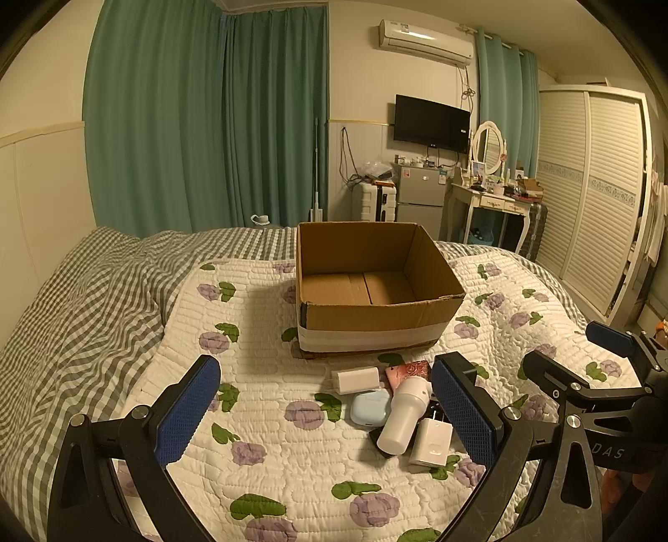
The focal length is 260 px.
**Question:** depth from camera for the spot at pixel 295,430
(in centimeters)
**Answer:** 22.4 cm.

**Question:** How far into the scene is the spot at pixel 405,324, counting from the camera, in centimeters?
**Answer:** 27.2 cm.

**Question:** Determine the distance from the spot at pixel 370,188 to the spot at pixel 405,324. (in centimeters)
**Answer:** 140.5 cm.

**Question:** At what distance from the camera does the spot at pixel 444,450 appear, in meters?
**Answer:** 0.181 m.

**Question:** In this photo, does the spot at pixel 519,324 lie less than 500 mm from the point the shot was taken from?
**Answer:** Yes.

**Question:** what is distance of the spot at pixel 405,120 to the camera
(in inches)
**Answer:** 59.9 in.

